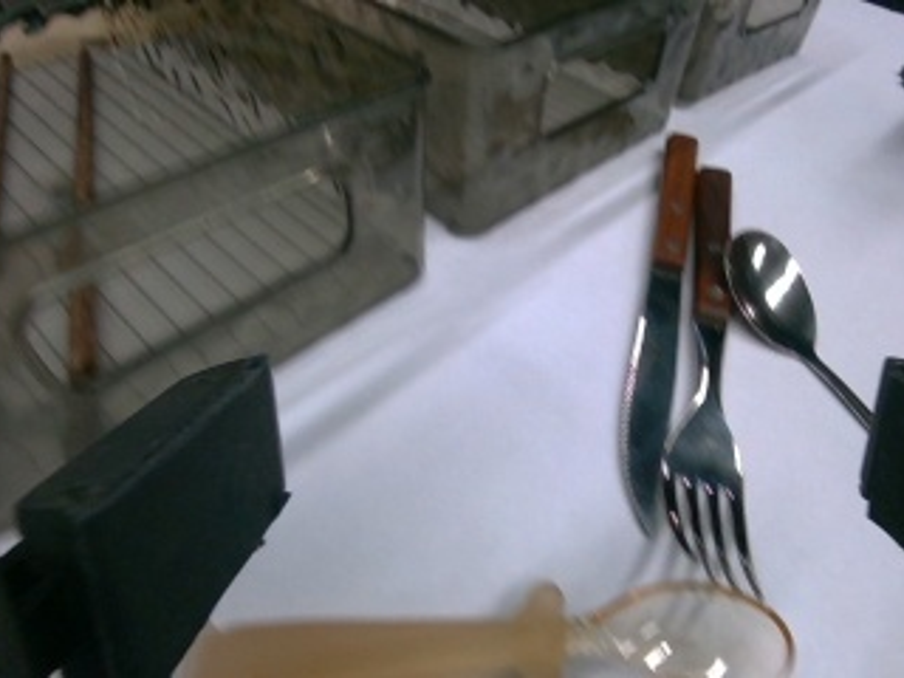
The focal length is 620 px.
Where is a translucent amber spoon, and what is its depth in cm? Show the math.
Pixel: (682, 628)
Endpoints: (238, 629), (786, 629)
Size in the image = 786 − 238 = 548 px
Physical size ≈ 13.2 cm
Depth = focal length × physical size / size in the image = 620 × 13.2 / 548 = 14.9 cm
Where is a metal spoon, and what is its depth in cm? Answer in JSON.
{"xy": [769, 289], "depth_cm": 22.5}
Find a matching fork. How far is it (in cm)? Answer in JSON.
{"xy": [702, 459], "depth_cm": 18.6}
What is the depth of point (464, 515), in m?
0.170
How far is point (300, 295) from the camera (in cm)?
18.4
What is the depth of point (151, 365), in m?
0.157
